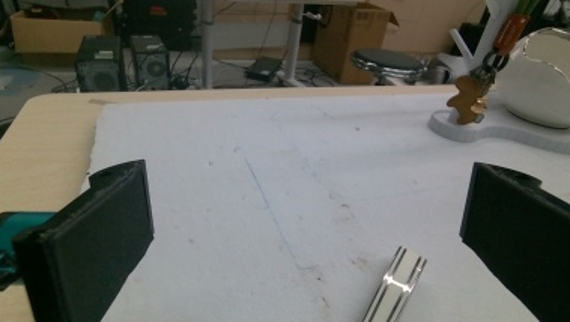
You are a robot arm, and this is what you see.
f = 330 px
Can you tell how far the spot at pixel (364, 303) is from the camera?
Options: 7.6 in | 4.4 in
7.6 in
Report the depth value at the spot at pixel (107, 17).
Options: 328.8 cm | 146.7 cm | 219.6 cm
219.6 cm
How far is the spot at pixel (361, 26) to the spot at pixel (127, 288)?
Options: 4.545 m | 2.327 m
2.327 m
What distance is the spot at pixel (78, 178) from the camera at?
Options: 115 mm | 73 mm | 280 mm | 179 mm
280 mm
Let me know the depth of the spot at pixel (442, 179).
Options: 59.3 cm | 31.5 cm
31.5 cm
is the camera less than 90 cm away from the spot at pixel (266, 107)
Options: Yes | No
Yes
